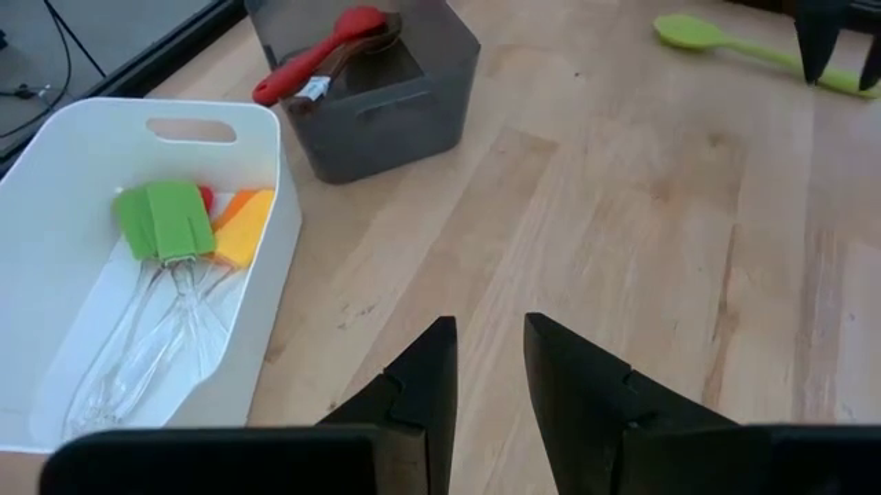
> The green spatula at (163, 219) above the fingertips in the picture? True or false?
True
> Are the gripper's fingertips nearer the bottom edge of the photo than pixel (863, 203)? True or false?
True
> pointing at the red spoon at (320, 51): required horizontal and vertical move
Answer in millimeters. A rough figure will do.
101 to the left, then 83 up
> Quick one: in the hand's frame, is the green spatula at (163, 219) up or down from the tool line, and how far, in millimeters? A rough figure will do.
21 down
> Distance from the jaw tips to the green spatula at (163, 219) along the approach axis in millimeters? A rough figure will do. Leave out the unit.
175
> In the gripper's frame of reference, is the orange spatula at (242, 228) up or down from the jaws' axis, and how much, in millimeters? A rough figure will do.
31 down
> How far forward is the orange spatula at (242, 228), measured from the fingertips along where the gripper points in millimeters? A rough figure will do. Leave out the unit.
186
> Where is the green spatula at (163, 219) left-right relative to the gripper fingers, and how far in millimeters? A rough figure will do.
190 to the left
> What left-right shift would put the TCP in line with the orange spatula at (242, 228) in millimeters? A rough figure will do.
144 to the left
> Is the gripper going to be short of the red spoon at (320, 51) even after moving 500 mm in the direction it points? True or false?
False
